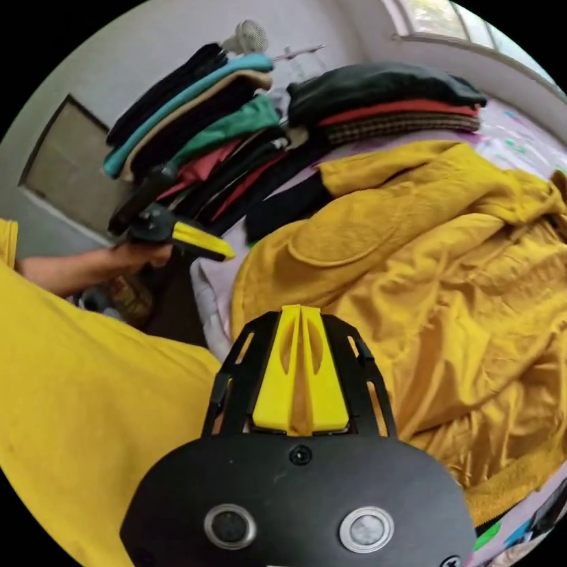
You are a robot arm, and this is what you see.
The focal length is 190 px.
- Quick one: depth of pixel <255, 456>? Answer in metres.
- 0.04 m
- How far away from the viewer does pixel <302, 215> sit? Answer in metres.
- 0.38 m
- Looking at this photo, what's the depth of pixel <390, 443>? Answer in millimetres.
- 38 mm
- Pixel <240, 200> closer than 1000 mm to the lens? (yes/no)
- Yes
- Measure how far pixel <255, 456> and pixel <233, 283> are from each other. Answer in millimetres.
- 343 mm
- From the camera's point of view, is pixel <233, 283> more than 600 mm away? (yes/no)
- No
